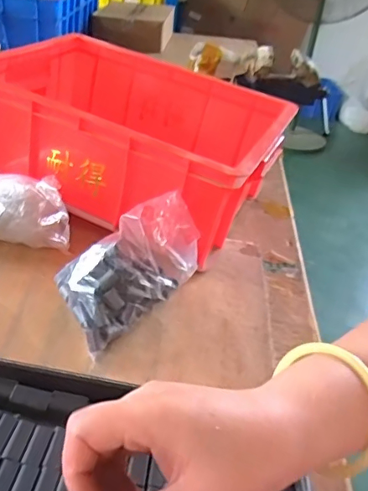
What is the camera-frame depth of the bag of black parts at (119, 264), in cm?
48.6
